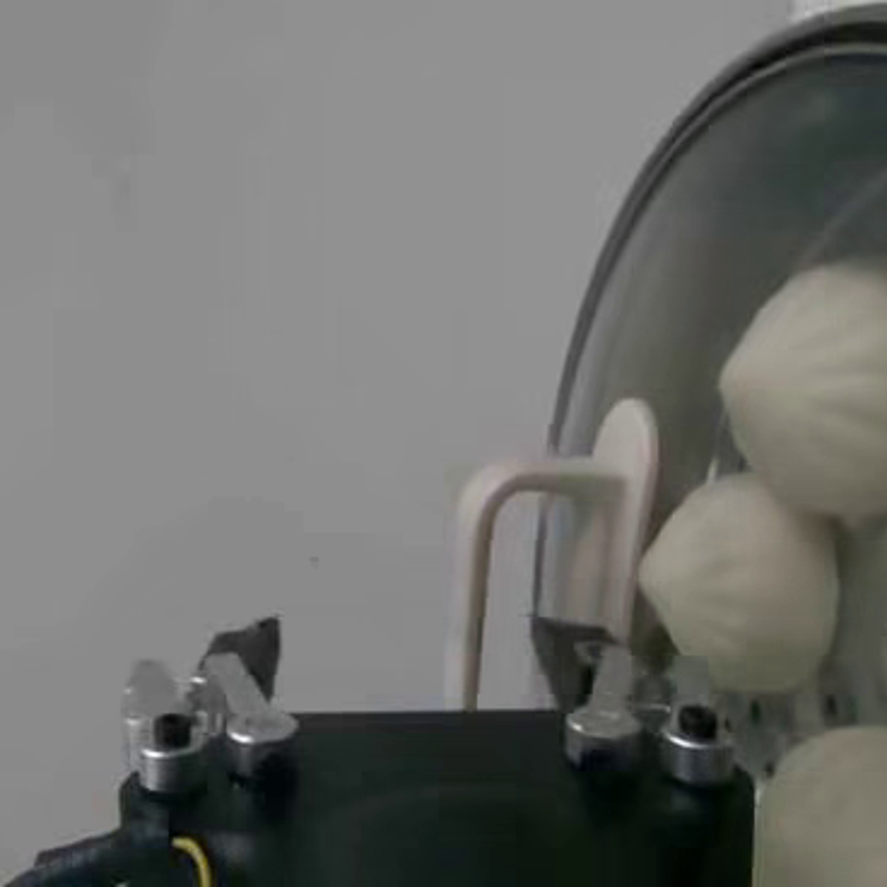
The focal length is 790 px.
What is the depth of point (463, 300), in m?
0.502
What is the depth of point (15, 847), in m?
0.526
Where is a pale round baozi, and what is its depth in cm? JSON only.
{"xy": [852, 377], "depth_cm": 20.6}
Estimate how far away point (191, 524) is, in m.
0.510
